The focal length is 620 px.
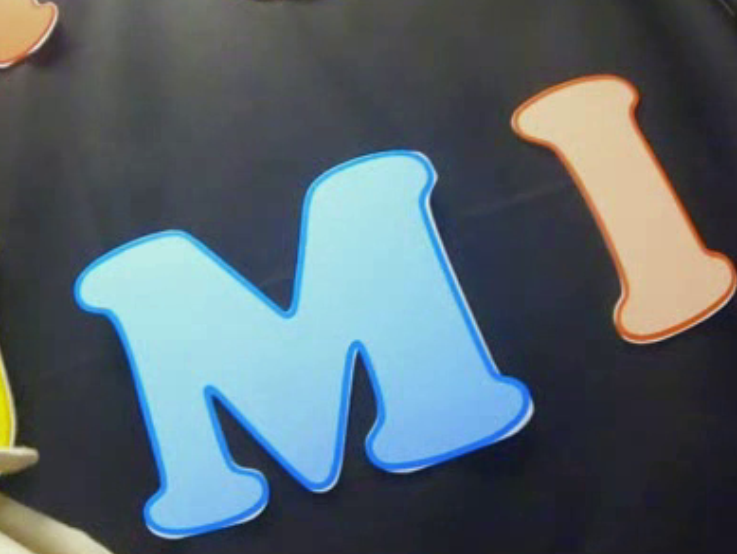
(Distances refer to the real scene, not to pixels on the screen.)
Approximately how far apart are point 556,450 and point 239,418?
297 mm

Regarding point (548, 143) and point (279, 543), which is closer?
point (279, 543)

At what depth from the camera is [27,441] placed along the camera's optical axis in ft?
1.577

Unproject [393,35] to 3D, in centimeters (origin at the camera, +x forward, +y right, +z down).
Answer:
(61.4, 4.8, -29.2)

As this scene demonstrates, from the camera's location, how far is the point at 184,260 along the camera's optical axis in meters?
0.524

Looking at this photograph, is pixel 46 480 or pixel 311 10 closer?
pixel 46 480

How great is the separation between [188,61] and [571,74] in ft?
1.378

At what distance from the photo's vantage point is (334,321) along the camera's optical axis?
1.716ft

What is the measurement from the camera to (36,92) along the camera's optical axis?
1.868ft

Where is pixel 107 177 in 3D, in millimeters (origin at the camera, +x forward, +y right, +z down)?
(546, -249, -116)

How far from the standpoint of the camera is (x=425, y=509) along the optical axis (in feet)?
1.649

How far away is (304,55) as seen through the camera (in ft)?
1.950

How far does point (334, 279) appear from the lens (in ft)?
1.746

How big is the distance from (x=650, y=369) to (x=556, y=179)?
0.224m

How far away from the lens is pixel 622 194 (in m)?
0.588

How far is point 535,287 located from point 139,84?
45.3 cm

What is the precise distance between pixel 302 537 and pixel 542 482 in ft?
0.756

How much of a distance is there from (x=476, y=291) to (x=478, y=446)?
0.503 ft

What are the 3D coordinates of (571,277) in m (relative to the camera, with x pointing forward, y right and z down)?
(0.563, 0.199, -0.004)

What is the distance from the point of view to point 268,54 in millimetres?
592
